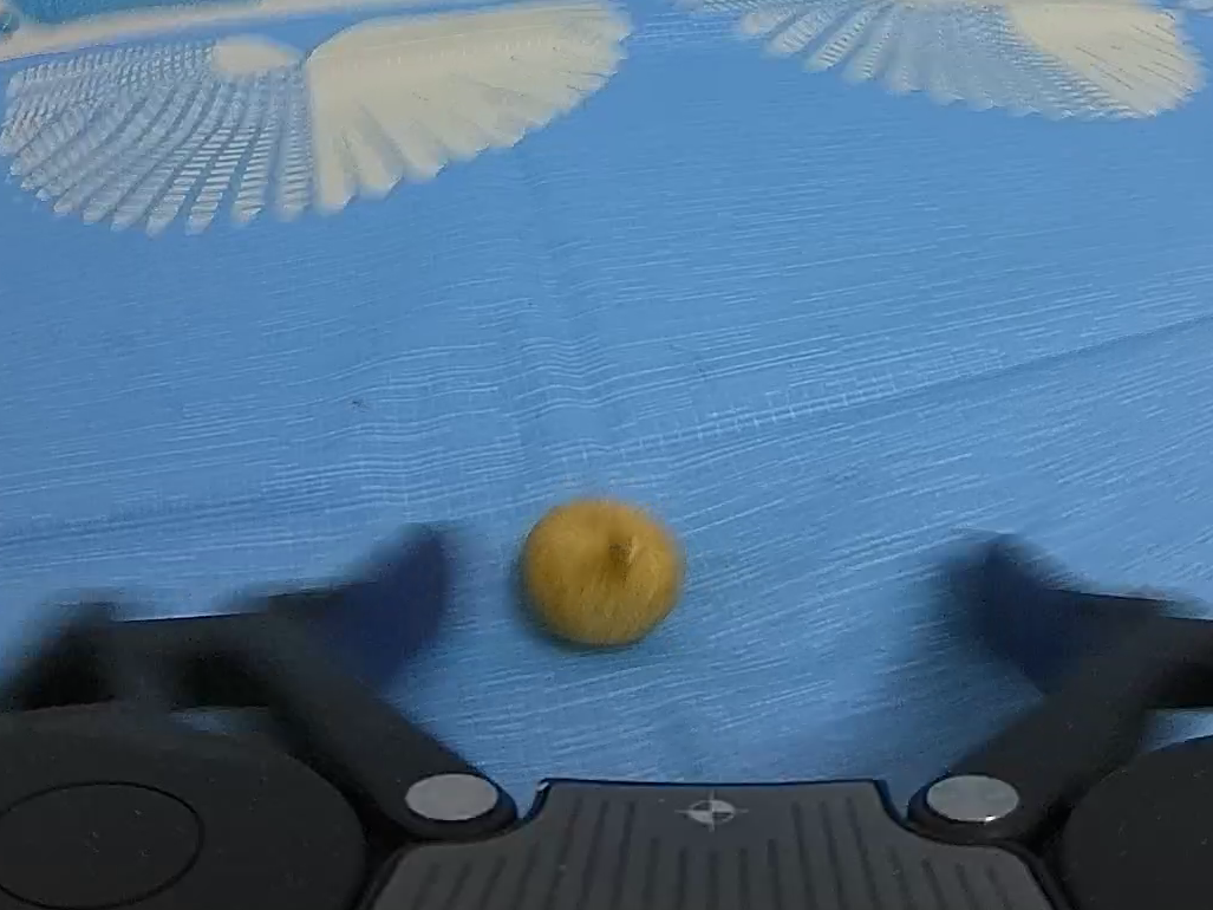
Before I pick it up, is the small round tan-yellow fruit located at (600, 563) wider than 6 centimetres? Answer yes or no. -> no
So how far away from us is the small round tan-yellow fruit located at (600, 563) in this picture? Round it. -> approximately 14 centimetres
